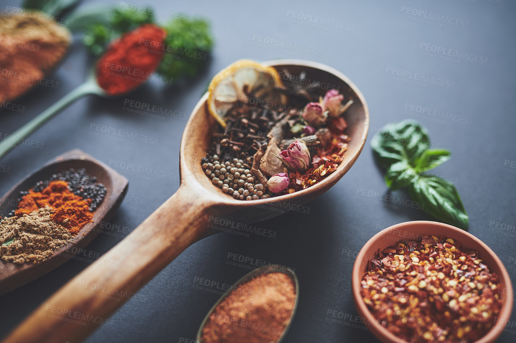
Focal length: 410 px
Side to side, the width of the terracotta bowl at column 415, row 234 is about 0.063 m.
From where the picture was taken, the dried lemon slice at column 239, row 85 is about 0.202 m away.
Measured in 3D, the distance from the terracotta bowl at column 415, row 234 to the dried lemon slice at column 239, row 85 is 0.106 m.
